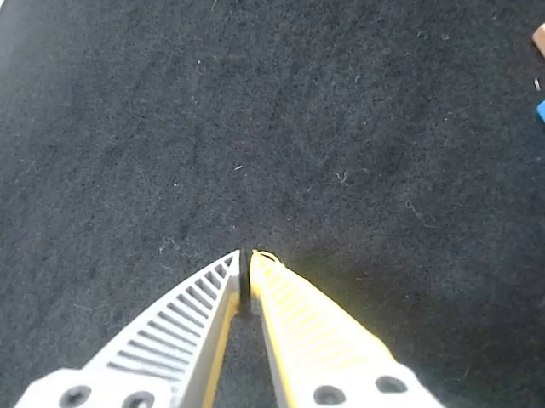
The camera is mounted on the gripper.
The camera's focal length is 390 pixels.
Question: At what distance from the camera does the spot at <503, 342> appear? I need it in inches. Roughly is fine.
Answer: About 5 in

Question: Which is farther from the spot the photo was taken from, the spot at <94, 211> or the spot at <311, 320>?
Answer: The spot at <94, 211>

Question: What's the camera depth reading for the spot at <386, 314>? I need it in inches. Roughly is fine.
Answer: About 5 in

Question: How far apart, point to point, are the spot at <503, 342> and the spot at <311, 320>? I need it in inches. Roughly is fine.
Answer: About 3 in

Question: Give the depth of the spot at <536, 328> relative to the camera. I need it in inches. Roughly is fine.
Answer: About 5 in

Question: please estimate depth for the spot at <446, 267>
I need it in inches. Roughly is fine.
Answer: About 5 in

